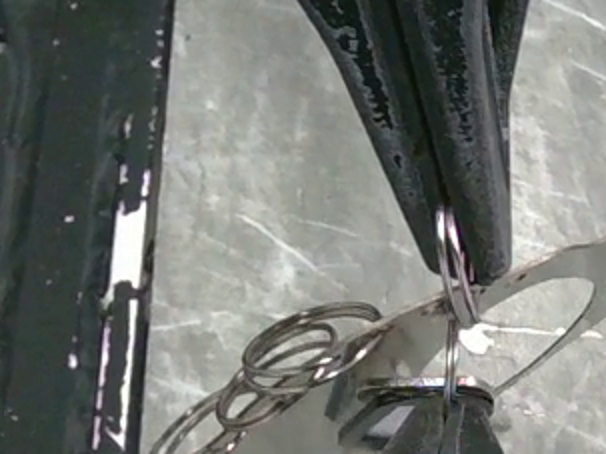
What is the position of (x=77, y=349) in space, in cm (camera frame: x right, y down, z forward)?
(-7.8, 4.4, 32.8)

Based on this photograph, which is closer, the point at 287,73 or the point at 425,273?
the point at 425,273

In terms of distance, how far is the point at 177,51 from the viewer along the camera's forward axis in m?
0.385

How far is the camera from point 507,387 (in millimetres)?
338

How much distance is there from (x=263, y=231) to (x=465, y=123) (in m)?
0.248

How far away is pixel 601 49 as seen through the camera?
0.431 m

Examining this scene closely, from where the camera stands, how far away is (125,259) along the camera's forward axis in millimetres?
345

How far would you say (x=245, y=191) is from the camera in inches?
14.39

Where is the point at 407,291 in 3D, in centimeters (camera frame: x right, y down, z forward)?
(4.4, 2.7, 36.1)

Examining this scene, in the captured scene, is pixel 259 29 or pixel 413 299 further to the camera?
pixel 259 29

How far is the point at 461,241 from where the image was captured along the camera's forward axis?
0.422 feet

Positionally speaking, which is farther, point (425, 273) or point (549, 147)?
point (549, 147)

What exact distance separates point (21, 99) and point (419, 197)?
26.7 cm

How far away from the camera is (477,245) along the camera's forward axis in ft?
0.420

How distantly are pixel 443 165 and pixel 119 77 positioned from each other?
273 millimetres

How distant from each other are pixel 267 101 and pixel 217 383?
0.404ft

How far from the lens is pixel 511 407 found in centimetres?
34.8

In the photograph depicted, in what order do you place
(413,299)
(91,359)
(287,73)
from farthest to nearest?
(287,73)
(413,299)
(91,359)

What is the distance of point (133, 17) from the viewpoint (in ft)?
1.262

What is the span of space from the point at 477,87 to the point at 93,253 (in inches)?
9.96

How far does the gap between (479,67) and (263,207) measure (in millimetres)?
256

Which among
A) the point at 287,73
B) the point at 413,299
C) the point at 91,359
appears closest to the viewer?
the point at 91,359

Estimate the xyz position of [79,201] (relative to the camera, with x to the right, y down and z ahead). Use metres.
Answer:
(-0.081, -0.009, 0.350)
